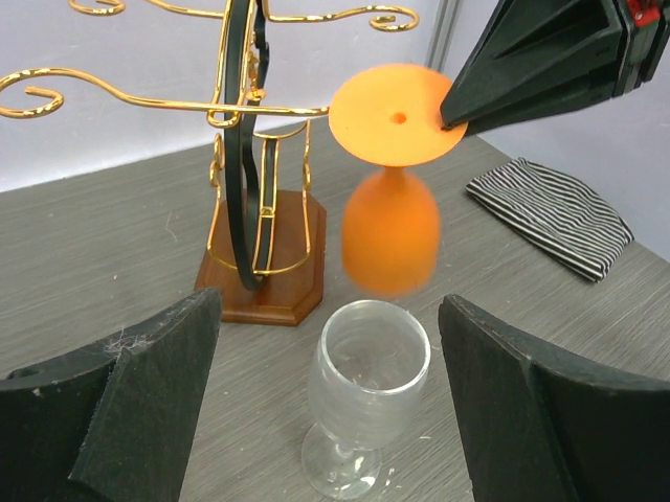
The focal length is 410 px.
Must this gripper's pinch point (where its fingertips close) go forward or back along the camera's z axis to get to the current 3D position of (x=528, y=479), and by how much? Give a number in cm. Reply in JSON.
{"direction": "back", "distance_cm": 6.6}

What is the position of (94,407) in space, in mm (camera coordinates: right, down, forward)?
(-43, 27, 72)

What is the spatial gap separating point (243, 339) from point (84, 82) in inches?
15.77

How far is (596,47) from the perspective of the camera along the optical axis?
16.9cm

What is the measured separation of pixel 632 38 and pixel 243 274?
0.887ft

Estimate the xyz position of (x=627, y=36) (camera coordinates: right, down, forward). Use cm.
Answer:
(11.9, -8.9, 16.5)

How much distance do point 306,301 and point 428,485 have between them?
0.669 ft

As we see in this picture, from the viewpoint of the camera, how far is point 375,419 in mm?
210

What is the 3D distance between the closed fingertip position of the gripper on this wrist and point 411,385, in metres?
0.08

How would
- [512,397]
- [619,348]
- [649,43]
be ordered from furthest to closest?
[619,348], [649,43], [512,397]

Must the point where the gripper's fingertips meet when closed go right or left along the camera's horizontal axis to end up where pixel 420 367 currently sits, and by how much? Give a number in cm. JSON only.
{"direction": "right", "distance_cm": 4.7}

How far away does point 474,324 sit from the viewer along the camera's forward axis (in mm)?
113

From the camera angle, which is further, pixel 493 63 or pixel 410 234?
pixel 410 234

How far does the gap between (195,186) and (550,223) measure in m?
0.49

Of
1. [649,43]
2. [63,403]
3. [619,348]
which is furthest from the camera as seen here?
[619,348]

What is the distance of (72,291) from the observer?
1.417 feet

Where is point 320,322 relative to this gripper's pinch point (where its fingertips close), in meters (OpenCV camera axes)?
(-0.013, 0.057, 0.285)

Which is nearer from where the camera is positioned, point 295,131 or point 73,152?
point 73,152

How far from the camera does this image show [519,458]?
0.09 m

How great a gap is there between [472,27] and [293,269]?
59.7 centimetres

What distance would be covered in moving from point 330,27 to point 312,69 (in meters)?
0.07

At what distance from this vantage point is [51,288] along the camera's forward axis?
1.417ft

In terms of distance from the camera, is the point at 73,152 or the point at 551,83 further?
the point at 73,152

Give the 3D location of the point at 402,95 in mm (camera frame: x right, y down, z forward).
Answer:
(37, -88, 227)

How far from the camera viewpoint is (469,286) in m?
0.49

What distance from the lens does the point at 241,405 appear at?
36.5 cm

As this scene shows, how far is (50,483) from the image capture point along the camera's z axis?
0.07m
